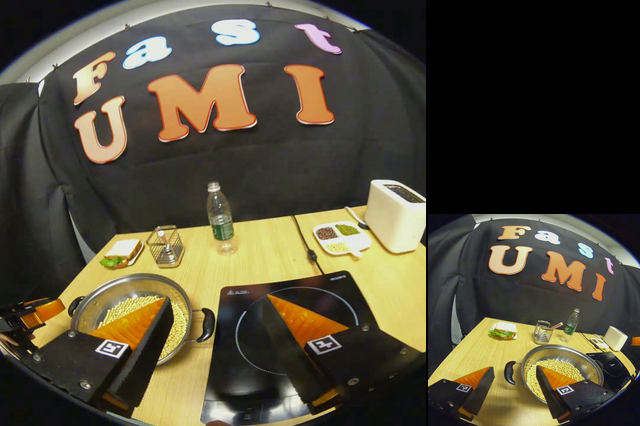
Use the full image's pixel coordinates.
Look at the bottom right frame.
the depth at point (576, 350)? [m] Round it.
Maybe 0.33 meters.
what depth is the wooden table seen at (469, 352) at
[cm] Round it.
Its depth is about 26 centimeters.
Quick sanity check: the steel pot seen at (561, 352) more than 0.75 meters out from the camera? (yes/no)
no
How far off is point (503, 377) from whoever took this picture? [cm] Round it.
That's 22 centimeters.
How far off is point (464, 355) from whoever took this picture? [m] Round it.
0.23 meters from the camera.
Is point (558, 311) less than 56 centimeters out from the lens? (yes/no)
no
